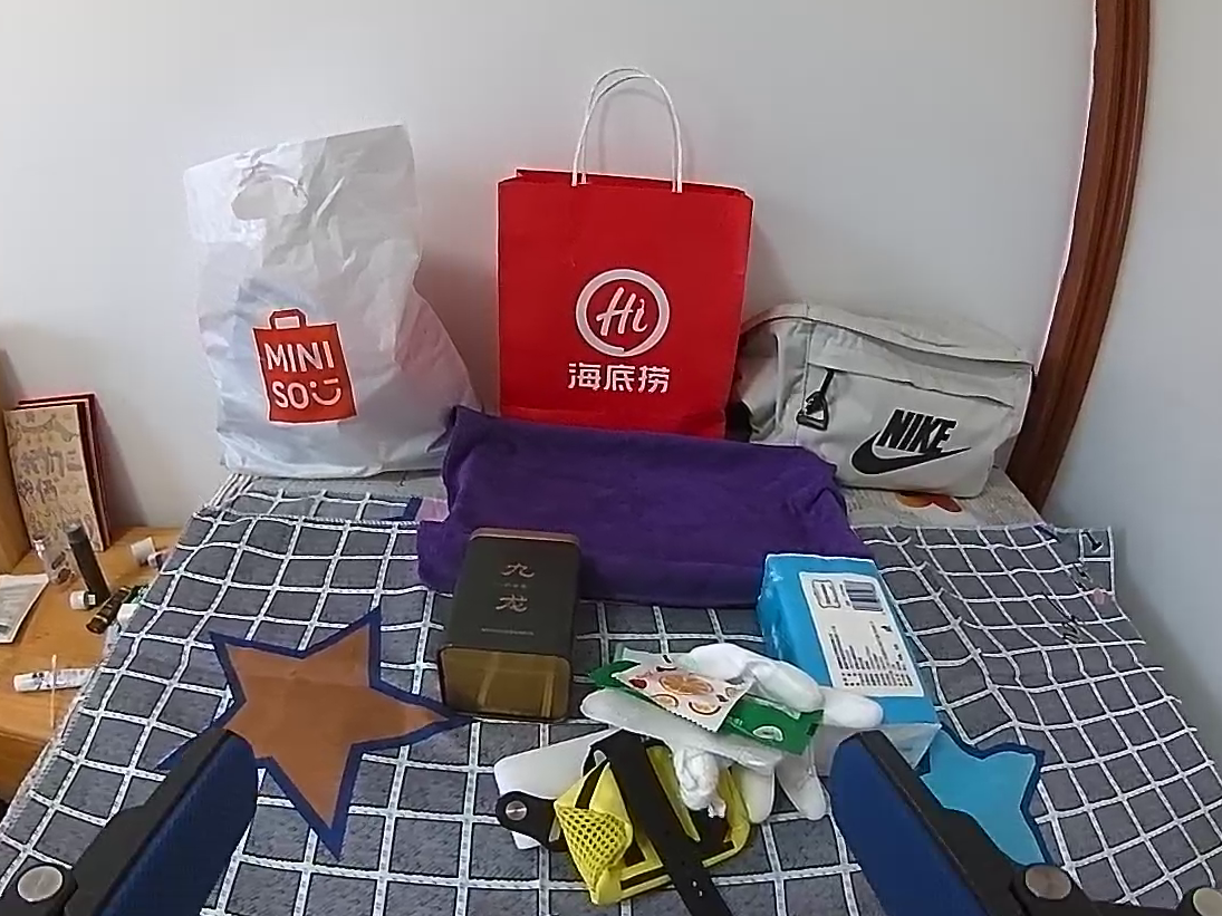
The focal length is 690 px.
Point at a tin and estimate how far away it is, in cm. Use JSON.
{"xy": [510, 625], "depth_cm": 40.6}
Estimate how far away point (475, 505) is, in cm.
56.1
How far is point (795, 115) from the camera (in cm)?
58.8
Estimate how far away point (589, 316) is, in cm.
60.7
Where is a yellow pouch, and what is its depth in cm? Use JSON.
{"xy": [614, 826], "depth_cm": 31.2}
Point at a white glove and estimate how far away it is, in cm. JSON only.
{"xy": [765, 748], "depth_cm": 32.0}
